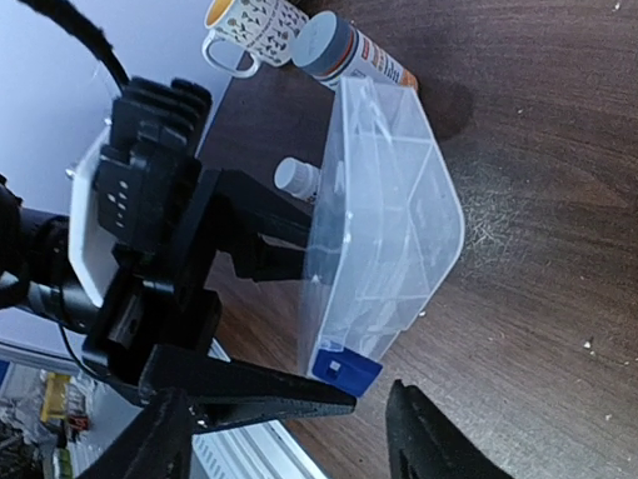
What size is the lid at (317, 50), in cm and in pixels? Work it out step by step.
Physical size ~ 4.9 cm
Edge pixels: (304, 71), (340, 18)
Size in the image = sqrt((340 - 304)**2 + (71 - 18)**2) = 64 px
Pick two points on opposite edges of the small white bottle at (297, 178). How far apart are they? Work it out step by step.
Physical size ~ 3.0 cm
Edge pixels: (292, 194), (304, 163)
Size in the image = sqrt((304 - 292)**2 + (194 - 163)**2) = 33 px
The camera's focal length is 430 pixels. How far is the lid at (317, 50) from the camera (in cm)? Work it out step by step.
Distance = focal length * physical size / size in the image = 430 * 4.9 / 64 = 32.9 cm
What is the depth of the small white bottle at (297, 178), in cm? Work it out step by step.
Distance = focal length * physical size / size in the image = 430 * 3.0 / 33 = 39.1 cm
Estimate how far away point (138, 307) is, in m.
0.159
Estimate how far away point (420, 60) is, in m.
0.368
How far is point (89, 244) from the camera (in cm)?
14.2
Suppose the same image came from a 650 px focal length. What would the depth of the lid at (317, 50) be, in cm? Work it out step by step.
Distance = focal length * physical size / size in the image = 650 * 4.9 / 64 = 49.8 cm
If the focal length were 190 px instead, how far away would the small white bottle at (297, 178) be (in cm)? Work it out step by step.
Distance = focal length * physical size / size in the image = 190 * 3.0 / 33 = 17.3 cm
